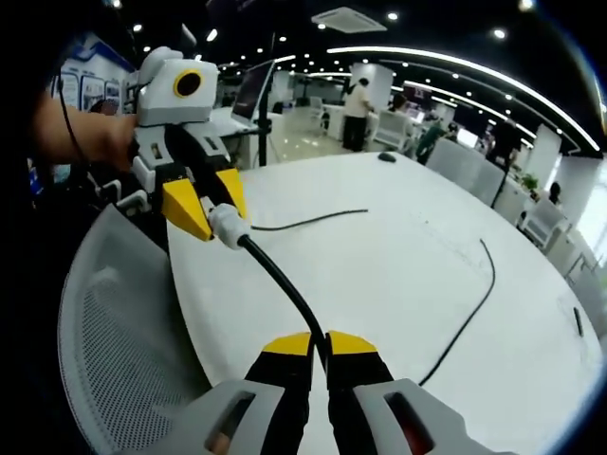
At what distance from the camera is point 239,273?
32.3cm

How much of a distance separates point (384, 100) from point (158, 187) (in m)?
6.32

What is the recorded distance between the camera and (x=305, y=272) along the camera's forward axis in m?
0.34

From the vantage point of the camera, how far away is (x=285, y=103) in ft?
15.24

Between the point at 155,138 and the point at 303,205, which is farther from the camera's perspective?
the point at 303,205

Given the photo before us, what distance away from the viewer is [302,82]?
182.60 inches

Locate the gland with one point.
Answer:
(220, 226)

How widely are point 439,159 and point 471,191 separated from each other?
261mm

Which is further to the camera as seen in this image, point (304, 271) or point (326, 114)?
point (326, 114)

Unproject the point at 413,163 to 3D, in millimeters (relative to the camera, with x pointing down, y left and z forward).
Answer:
(-407, -568, 979)

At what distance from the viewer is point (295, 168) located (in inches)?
27.15

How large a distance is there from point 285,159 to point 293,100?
336.1 centimetres

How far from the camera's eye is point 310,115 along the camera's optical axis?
4.25m

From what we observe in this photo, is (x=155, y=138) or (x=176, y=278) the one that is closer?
(x=155, y=138)

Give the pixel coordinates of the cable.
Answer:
[280,280]

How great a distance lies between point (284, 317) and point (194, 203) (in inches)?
8.39

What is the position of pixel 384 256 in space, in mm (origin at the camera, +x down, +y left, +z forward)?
(42, -147, 388)

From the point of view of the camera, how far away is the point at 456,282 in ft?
1.13

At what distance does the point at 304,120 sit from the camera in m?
4.44
